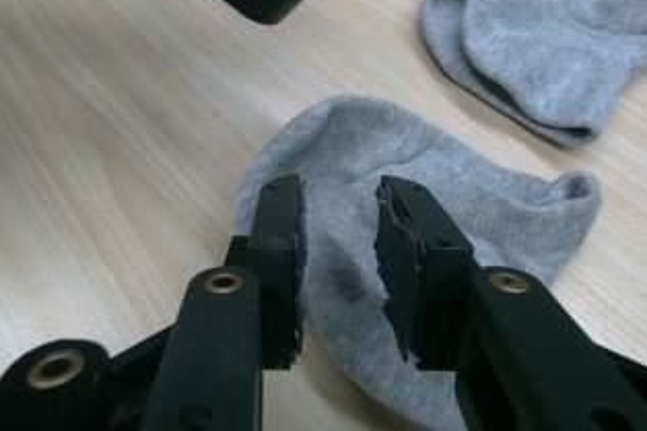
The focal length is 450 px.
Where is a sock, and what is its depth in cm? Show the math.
Pixel: (540, 44)
Edges: (423, 16), (640, 72)
Size in pixels = sqrt((640 - 423)^2 + (72 - 16)^2) = 224 px
Real size ≈ 8.3 cm
Depth = focal length * real size / size in pixels = 450 * 8.3 / 224 = 16.7 cm
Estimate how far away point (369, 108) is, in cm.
11.8
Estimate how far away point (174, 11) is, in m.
0.183
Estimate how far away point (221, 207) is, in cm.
14.0
